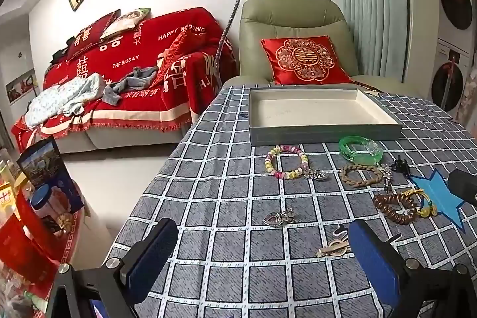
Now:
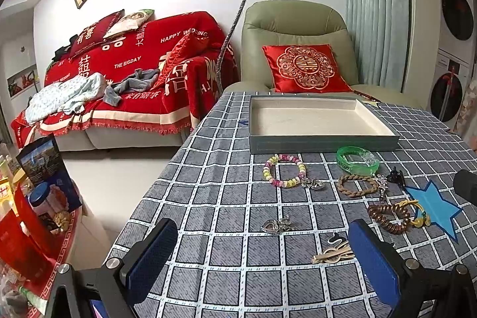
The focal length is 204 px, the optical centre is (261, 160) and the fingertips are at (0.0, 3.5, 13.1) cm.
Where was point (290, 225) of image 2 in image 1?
[293, 218]
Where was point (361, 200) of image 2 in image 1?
[366, 190]
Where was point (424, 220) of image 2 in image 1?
[431, 210]
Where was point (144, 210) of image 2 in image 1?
[143, 206]
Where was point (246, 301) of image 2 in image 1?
[250, 297]
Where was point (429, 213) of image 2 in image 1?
[435, 203]
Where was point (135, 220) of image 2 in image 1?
[135, 217]
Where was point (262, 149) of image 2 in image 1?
[263, 141]
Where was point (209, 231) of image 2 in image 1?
[210, 226]
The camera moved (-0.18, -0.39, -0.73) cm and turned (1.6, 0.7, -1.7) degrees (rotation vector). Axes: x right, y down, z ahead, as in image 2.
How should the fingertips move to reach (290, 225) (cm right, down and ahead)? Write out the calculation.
Same point in image 1: (293, 218)
Lens distortion: small
With the camera's turn undone = (293, 218) rotated by (-1.6, -0.7, 1.7) degrees = (289, 225)
Parallax in x = 289 - 290 = -1 px, too small to triangulate
Depth ≈ 22.6 cm
Right of the camera ≈ 3.3 cm
Down from the camera ≈ 7.5 cm
Offset = (right, down, depth) - fingertips = (3.3, 7.5, 22.6) - (0.0, 3.5, 13.1) = (3.3, 4.0, 9.5) cm
Between the fingers? no
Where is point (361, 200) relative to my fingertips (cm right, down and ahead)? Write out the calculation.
Same point in image 1: (366, 190)
Lens distortion: too large to triangulate
Depth ≈ 25.2 cm
Right of the camera ≈ 13.6 cm
Down from the camera ≈ 5.4 cm
Offset = (right, down, depth) - fingertips = (13.6, 5.4, 25.2) - (0.0, 3.5, 13.1) = (13.6, 1.9, 12.1) cm
Between the fingers? no
